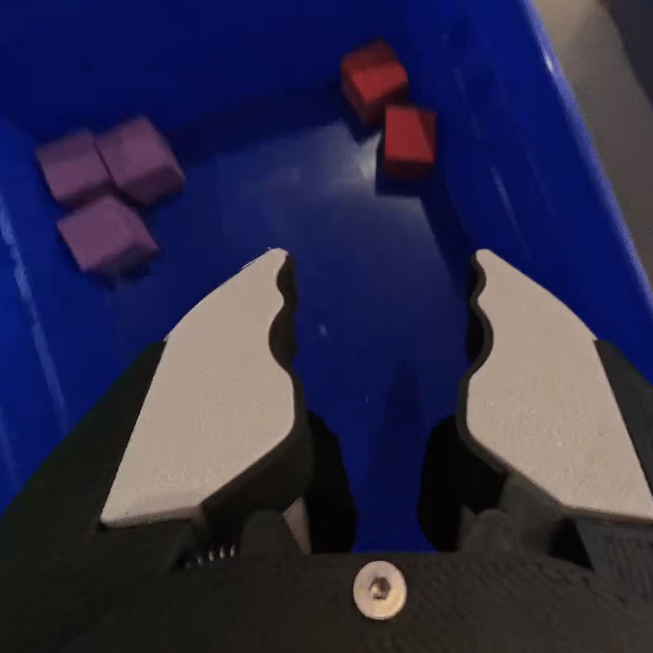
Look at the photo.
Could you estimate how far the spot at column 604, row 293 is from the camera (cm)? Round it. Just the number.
14
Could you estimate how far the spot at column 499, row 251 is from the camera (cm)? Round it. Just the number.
20
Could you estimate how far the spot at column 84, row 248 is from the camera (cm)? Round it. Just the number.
21
